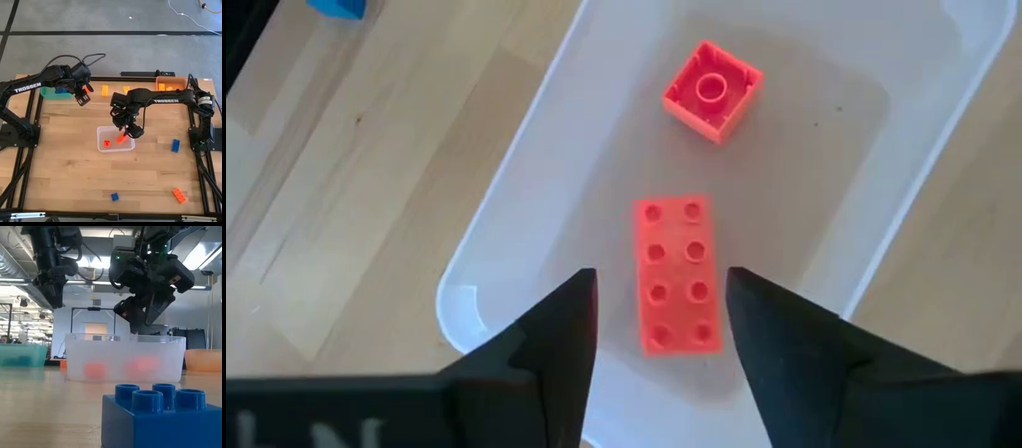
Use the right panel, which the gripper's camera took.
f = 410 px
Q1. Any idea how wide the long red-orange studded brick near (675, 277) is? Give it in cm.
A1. 3.3 cm

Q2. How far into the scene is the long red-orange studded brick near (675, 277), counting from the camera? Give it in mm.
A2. 168 mm

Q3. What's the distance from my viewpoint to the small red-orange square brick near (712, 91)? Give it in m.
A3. 0.185 m

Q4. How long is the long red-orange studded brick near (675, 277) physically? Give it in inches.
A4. 2.5 in

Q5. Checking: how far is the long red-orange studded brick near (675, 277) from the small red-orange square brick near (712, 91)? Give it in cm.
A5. 8.6 cm

